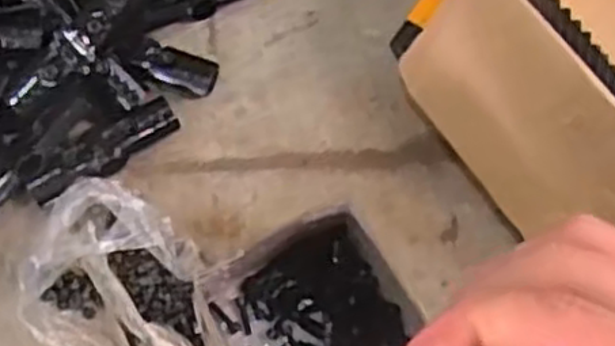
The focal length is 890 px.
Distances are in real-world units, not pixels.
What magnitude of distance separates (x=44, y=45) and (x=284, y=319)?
0.292 m

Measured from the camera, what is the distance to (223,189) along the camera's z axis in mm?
748

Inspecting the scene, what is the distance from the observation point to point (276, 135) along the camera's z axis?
0.763 m

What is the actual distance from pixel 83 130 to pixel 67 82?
5.5 centimetres

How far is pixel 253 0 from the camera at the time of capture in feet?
2.654

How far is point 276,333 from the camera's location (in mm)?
700

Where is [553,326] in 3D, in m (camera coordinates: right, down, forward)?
(0.067, 0.042, 0.241)

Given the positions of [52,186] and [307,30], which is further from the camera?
[307,30]

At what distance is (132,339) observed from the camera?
2.259ft

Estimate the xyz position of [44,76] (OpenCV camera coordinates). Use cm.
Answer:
(-20.9, -7.6, 71.1)

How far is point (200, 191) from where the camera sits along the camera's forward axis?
29.54 inches

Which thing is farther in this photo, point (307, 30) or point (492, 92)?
point (307, 30)

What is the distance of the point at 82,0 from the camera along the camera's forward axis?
74.6 centimetres

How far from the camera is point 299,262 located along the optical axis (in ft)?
2.359

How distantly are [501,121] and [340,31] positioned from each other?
0.631 ft

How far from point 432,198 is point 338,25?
18.7cm

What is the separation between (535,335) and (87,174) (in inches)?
21.73

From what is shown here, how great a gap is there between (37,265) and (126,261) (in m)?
0.087

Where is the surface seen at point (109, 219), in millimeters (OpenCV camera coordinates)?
(-152, 36, 688)

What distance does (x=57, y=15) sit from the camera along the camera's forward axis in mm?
735
